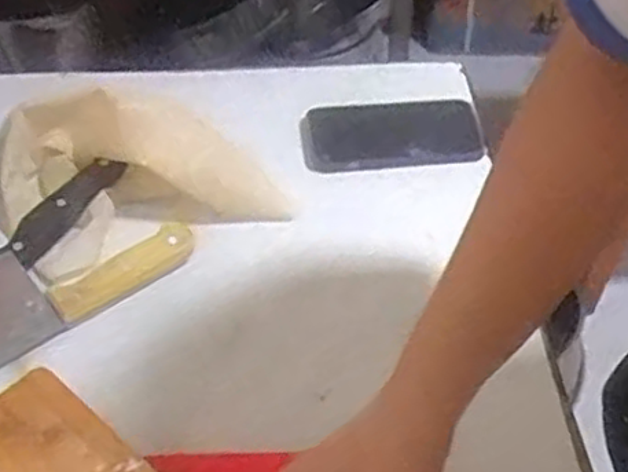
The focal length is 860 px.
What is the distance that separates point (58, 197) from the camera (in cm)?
67.5

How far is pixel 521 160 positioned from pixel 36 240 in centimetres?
38.8

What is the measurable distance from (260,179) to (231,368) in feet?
0.585

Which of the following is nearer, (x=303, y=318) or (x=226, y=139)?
(x=303, y=318)

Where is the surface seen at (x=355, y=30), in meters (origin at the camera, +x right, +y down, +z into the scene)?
(0.062, -0.305, 1.294)

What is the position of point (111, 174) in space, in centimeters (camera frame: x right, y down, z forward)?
(-16.0, -4.9, 68.8)

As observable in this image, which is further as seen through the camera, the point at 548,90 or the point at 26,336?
the point at 26,336

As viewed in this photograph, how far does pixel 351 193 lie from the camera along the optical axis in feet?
2.344

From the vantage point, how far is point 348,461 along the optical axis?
405 millimetres

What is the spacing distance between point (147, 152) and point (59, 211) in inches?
3.23

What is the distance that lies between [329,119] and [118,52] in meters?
0.589

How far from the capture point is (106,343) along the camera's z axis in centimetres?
61.0

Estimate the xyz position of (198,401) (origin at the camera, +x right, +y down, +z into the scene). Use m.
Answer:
(-0.079, 0.113, 0.584)

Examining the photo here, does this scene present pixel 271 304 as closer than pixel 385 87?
Yes

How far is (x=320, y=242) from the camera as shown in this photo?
680 millimetres

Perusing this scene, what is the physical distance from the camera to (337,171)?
0.730m

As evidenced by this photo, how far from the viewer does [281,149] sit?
0.732 m

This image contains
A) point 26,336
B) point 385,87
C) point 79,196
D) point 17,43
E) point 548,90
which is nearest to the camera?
point 548,90

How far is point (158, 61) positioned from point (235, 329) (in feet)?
2.512

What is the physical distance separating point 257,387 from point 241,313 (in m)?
0.065

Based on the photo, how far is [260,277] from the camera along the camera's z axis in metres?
0.654

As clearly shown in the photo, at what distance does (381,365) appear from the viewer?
59.3cm

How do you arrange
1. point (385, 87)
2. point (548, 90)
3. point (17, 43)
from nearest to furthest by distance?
point (548, 90), point (385, 87), point (17, 43)
